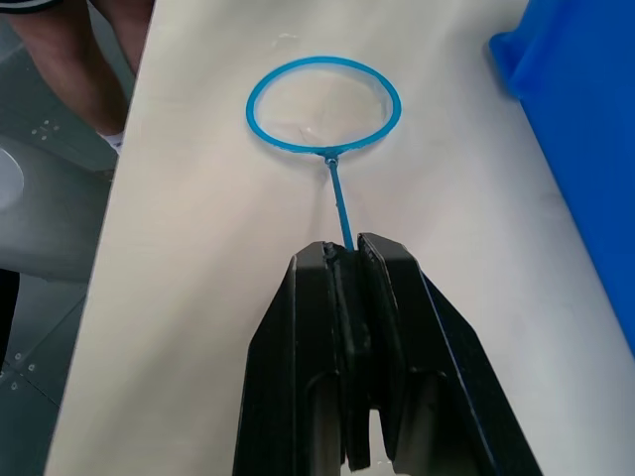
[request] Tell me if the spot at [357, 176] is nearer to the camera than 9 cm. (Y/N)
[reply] N
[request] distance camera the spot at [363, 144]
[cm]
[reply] Looks like 17 cm.
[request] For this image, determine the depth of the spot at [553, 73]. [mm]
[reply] Estimated at 159 mm.
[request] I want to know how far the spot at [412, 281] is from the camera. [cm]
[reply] It's about 7 cm away.
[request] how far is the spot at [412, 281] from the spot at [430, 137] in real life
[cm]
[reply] About 13 cm, straight-line.
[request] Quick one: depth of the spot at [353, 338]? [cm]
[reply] Somewhere near 6 cm.
